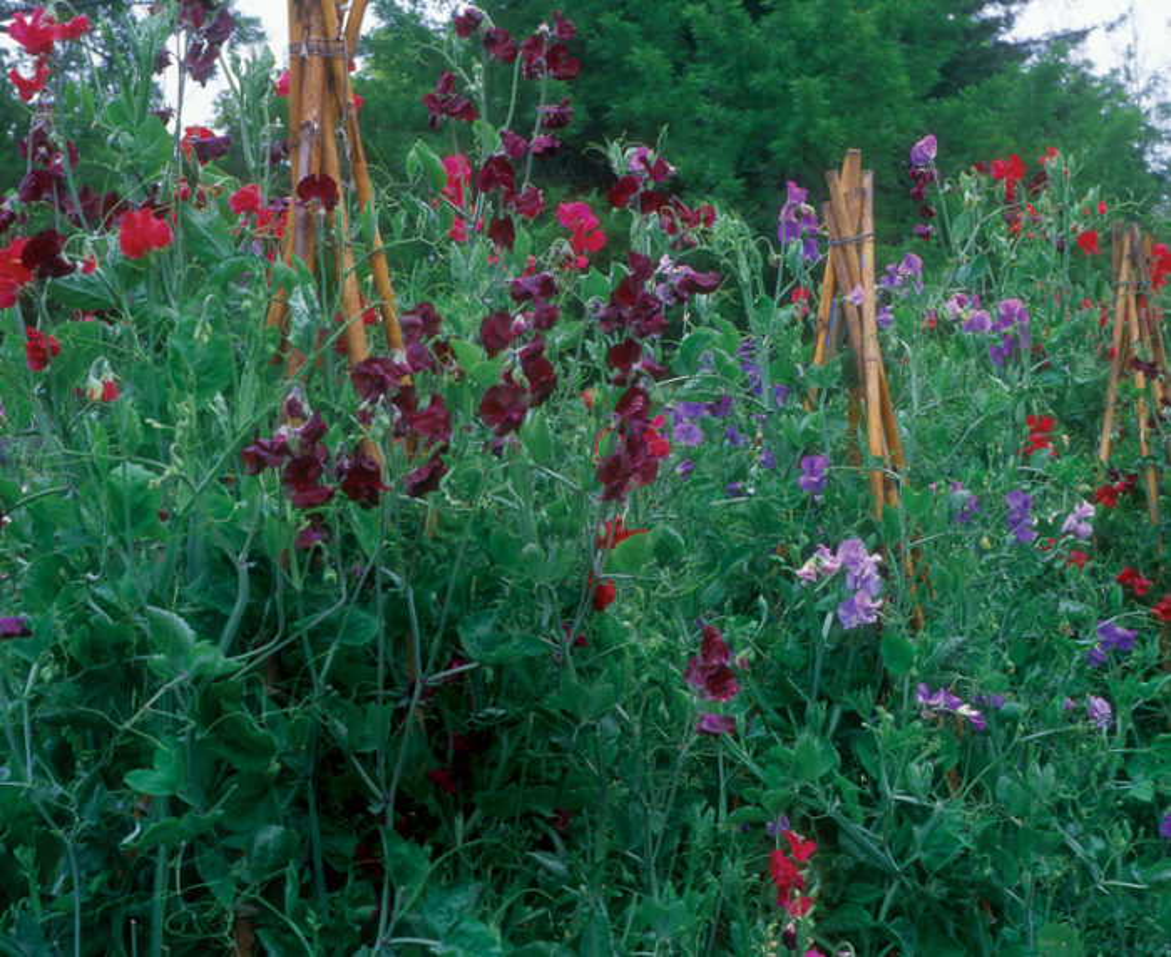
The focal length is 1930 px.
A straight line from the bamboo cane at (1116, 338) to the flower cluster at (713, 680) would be 1.3 metres long.
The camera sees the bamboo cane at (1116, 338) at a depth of 2.6 metres.
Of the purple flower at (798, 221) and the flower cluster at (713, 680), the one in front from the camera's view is the flower cluster.
